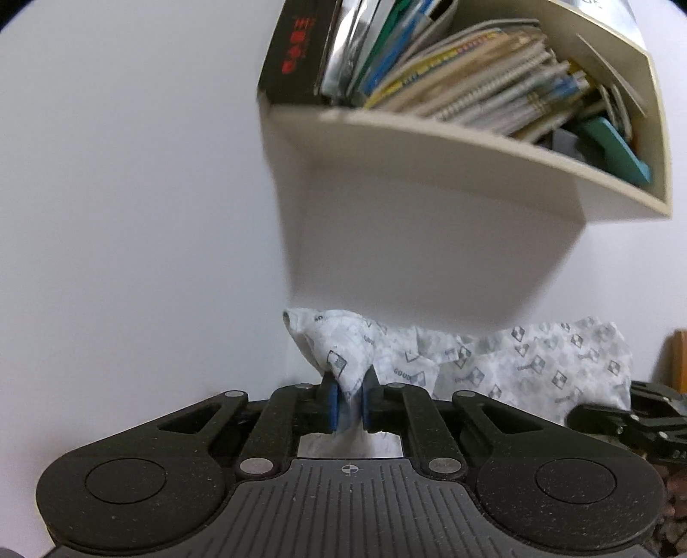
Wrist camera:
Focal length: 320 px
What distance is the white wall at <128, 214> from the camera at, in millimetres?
149 mm
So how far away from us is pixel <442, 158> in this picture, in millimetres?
387 mm
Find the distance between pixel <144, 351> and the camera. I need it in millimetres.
174 mm
